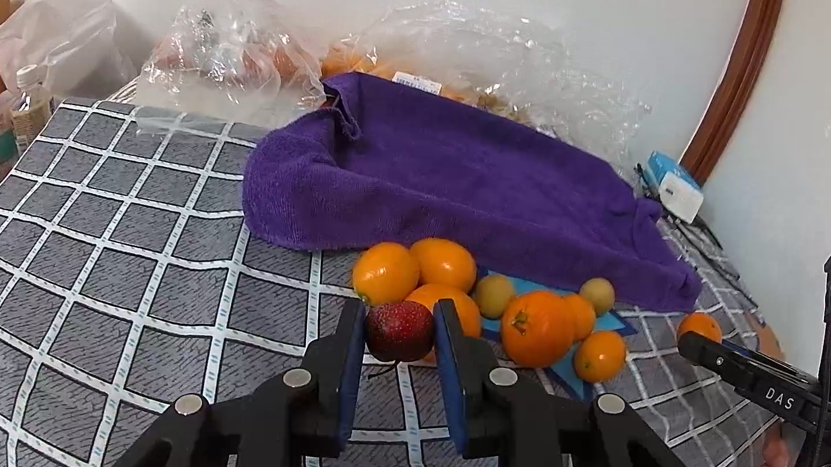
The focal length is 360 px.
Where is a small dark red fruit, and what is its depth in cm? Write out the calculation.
Pixel: (400, 330)
Edges: (396, 302), (402, 362)
Size in pixels = √((402 − 396)² + (362 − 302)²) = 60 px
Real size ≈ 1.9 cm
Depth = focal length × real size / size in pixels = 360 × 1.9 / 60 = 11.4 cm
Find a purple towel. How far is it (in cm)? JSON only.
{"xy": [451, 175], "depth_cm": 30.0}
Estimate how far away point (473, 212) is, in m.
0.21
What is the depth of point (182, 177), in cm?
20.5
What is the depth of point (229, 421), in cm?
6.5
